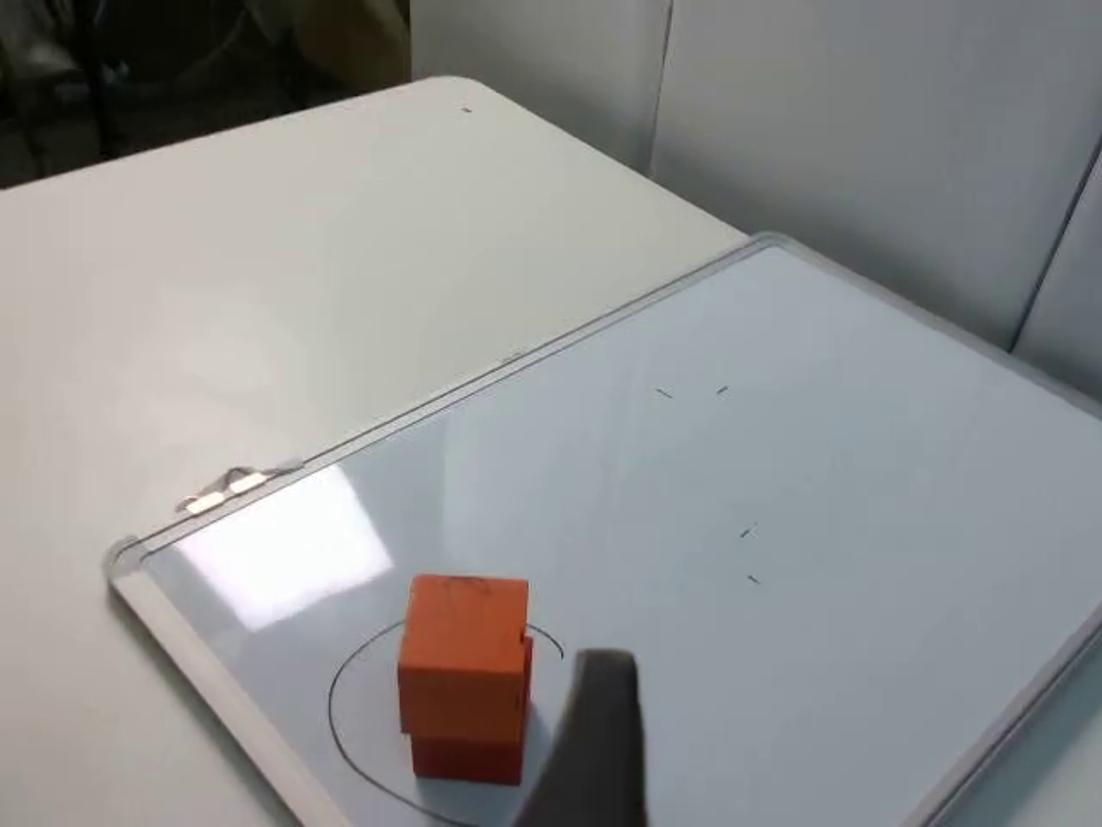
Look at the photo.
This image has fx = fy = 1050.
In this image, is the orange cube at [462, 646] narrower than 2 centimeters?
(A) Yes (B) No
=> (B)
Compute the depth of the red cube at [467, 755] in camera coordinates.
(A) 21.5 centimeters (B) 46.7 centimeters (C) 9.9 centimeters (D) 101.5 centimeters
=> (B)
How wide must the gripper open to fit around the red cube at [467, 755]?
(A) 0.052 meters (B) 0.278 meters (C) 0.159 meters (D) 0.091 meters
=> (A)
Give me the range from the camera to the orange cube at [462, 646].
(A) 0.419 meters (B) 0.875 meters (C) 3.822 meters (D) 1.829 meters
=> (A)
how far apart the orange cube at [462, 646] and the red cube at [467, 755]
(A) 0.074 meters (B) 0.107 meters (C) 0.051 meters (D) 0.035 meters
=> (A)
